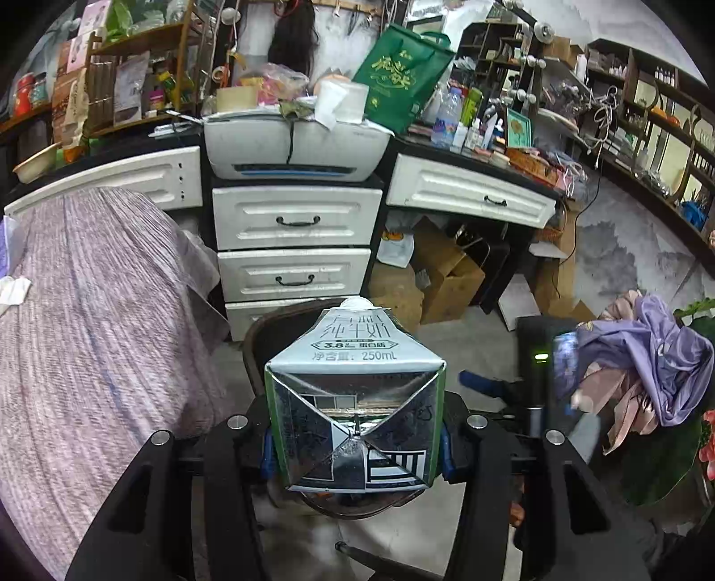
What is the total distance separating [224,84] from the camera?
1.926ft

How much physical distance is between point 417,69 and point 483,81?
177.1 centimetres

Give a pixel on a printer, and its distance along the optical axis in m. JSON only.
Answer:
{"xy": [290, 142], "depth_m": 0.488}

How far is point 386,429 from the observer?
7.3 cm

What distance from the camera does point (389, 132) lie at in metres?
0.539

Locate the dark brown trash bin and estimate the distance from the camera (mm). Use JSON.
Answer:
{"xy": [255, 344], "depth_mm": 357}

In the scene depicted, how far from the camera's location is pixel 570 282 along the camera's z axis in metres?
1.270

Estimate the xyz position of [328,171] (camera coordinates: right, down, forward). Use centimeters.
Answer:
(-6.9, -29.9, 58.8)

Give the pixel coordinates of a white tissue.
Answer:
(14,288)

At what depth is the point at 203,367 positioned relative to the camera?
17.3cm

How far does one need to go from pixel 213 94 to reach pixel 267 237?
410 millimetres

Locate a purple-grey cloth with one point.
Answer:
(90, 334)

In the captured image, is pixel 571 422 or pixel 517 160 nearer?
pixel 571 422

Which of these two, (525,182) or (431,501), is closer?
(431,501)

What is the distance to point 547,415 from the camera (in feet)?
0.440

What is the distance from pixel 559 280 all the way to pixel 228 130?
167.3 centimetres

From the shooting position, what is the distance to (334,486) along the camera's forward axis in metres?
0.071

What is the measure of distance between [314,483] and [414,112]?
82.4cm

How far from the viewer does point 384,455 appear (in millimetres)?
72

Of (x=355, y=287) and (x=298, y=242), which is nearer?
(x=298, y=242)

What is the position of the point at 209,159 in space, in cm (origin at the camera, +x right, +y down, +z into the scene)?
(-32.8, -31.1, 48.5)
